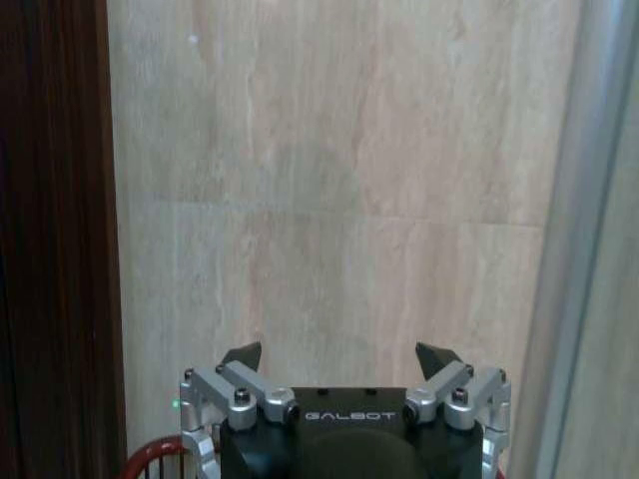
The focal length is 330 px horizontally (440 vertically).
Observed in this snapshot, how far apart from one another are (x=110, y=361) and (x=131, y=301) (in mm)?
49

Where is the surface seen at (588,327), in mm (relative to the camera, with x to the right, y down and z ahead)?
(298, 69, 360)

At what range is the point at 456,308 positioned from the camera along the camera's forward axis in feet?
1.260

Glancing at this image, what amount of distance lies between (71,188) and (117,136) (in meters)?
0.054

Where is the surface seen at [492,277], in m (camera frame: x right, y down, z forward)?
(0.202, 0.029, 0.383)

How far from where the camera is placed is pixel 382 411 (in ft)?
0.441

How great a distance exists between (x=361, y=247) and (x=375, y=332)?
0.078 meters

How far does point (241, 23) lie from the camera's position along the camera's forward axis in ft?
1.020

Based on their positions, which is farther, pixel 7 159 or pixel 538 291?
pixel 538 291

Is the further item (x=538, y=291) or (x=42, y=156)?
(x=538, y=291)

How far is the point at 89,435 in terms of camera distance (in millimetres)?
342

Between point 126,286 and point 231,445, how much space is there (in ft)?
0.907

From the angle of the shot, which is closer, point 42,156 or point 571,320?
point 42,156

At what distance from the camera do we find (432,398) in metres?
0.132

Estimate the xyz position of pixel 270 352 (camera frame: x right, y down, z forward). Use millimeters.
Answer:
(-59, 91, 366)

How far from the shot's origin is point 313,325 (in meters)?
0.367

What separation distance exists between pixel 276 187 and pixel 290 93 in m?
0.072

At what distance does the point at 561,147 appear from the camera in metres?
0.366

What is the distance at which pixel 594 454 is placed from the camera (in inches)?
17.02

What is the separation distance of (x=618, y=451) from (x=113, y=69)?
694 millimetres

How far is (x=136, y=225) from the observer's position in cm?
32.9
